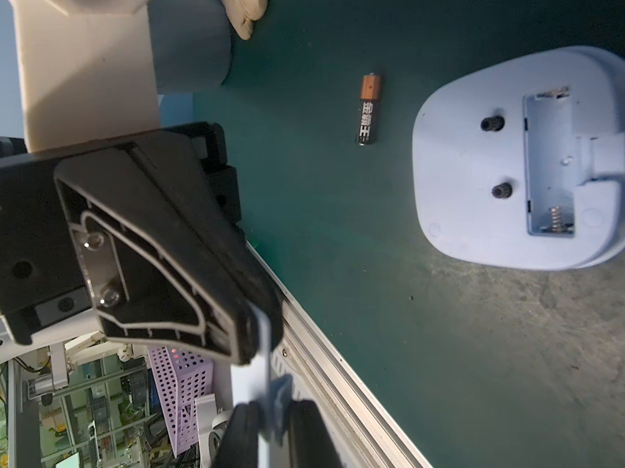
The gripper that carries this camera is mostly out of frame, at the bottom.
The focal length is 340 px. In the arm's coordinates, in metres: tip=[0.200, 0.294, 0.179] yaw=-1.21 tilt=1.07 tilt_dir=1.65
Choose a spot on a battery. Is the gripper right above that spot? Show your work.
Battery: pixel (372, 80)
Spot straight below the gripper: (564, 299)
Error right in the image ≈ -0.128 m
Error up in the image ≈ 0.116 m
Image right, in the arm's axes = (cos(yaw), sin(yaw)) = (cos(-1.21), sin(-1.21)) = (0.353, -0.936)
Image up, in the arm's axes = (-sin(yaw), cos(yaw)) = (0.936, 0.353)
Move = error right × image right + error up × image up = -0.128 × (0.353, -0.936) + 0.116 × (0.936, 0.353) = (0.063, 0.161) m
Target = tip + move = (0.200, 0.294) + (0.063, 0.161) = (0.263, 0.455) m
Distance to move = √(0.063² + 0.161²) = 0.173 m
Lined up (within 0.02 m)? 0.173 ≥ 0.02, so no
